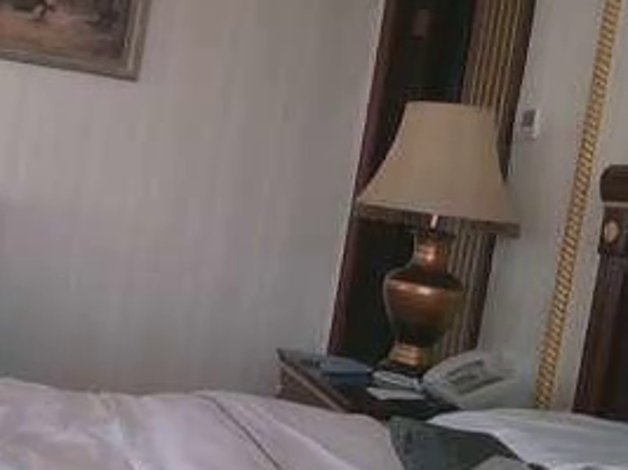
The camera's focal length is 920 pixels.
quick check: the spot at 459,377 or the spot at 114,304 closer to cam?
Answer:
spot at 459,377
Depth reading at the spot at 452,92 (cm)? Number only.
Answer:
386
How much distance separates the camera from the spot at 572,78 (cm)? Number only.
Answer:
252
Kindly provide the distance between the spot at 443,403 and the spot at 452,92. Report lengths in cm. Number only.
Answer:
190
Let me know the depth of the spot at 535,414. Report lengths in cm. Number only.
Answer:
186
